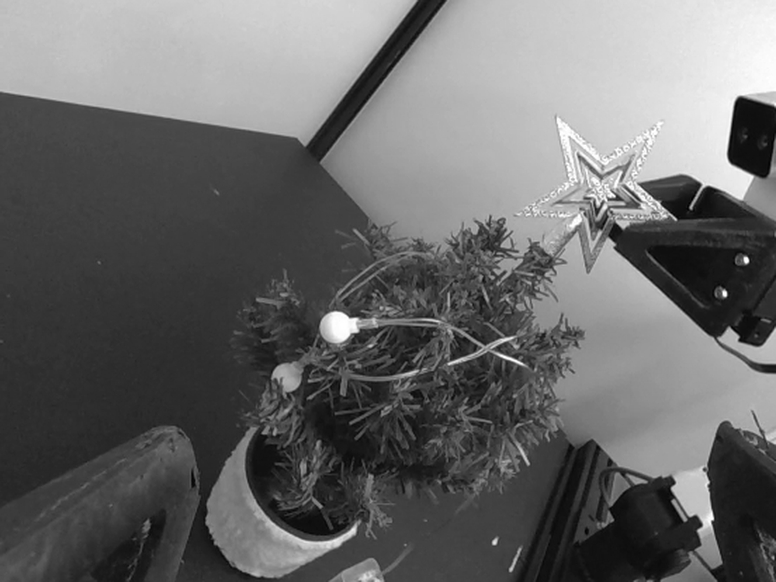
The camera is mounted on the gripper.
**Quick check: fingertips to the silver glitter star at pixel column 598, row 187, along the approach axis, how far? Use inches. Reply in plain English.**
For the fingertips to be even with the silver glitter star at pixel column 598, row 187, the arm must advance 8.8 inches.

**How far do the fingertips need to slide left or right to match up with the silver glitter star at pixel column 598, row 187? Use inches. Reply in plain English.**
I need to move sideways to line up with the silver glitter star at pixel column 598, row 187, and the move is 3.0 inches right.

